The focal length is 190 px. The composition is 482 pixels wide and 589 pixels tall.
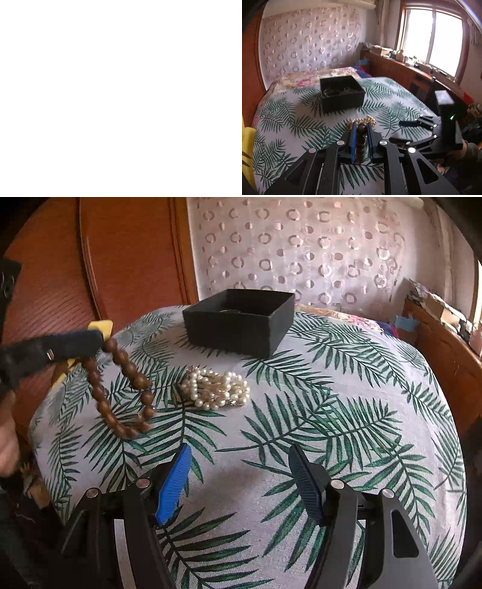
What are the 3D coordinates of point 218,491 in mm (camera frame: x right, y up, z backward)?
(-15, -64, -119)

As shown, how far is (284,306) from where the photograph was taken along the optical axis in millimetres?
215

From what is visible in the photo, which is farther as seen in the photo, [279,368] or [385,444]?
[279,368]

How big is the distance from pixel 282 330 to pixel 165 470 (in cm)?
21.8

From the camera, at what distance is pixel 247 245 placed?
1.494 meters

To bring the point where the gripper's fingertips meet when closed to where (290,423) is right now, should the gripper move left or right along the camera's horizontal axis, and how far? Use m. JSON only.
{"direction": "right", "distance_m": 0.041}

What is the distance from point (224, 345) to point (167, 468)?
18.4cm

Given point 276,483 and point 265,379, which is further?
point 265,379

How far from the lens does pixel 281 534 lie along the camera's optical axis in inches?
3.68

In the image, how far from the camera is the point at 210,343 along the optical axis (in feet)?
0.795

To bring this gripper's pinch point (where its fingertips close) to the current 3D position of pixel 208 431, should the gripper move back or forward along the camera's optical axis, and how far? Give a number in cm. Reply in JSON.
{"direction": "forward", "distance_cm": 2.6}

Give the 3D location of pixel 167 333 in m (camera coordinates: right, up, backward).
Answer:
(-0.138, 0.126, -0.315)

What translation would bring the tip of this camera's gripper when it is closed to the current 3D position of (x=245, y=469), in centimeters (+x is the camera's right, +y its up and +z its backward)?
(0.3, -1.4, 0.0)

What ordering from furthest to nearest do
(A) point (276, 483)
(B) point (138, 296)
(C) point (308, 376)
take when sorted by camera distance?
(B) point (138, 296) → (C) point (308, 376) → (A) point (276, 483)

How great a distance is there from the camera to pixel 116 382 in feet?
0.729

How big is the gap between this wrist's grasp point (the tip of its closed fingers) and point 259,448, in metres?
0.018

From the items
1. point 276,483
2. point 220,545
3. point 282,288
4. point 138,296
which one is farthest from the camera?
point 282,288

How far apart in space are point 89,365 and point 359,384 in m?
0.258

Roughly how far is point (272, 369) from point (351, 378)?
9.5 cm

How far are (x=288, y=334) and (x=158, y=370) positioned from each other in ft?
0.645

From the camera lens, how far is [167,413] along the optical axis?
17.4cm

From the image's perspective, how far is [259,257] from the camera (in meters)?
1.561

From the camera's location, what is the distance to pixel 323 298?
1.634 metres

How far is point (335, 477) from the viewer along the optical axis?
0.379ft

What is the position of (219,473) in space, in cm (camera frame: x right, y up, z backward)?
(-1.5, -5.4, -12.8)

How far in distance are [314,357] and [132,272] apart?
1.097 m

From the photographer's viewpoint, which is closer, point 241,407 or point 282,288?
point 241,407
